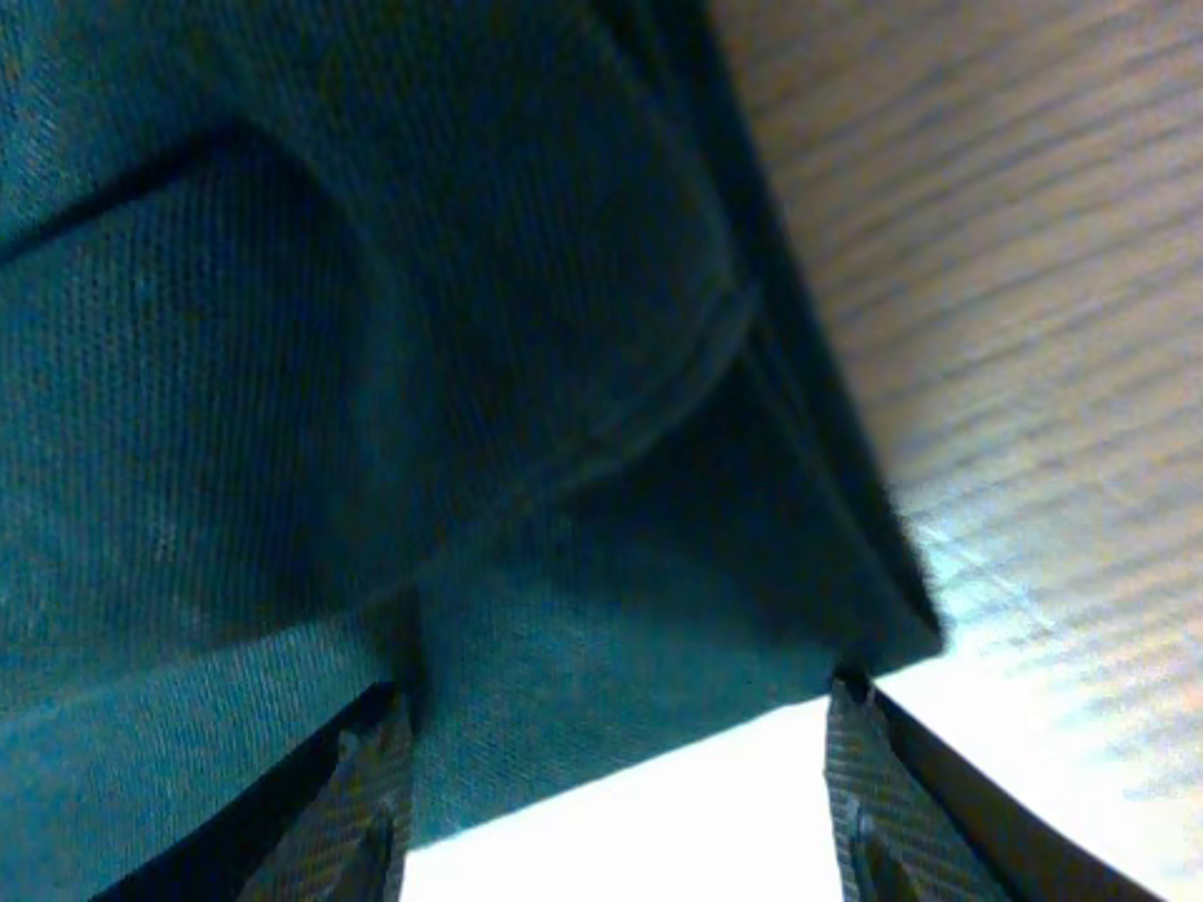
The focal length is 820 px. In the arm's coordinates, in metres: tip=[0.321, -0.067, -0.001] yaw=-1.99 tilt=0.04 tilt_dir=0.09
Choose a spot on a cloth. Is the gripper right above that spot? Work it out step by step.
Cloth: at (334, 402)
Where the gripper would land: (614, 691)
Error right in the image ~ -0.030 m
Error up in the image ~ 0.039 m
Image right, in the arm's axes = (cos(yaw), sin(yaw)) = (cos(-1.99), sin(-1.99)) = (-0.407, -0.913)
Image up, in the arm's axes = (-sin(yaw), cos(yaw)) = (0.913, -0.407)
Move = error right * image right + error up * image up = -0.030 * (-0.407, -0.913) + 0.039 * (0.913, -0.407) = (0.048, 0.012) m
New position = tip + move = (0.321, -0.067) + (0.048, 0.012) = (0.369, -0.055) m
Length of the move = sqrt(0.048**2 + 0.012**2) = 0.049 m
Lined up (within 0.02 m)? 0.049 >= 0.02, so no
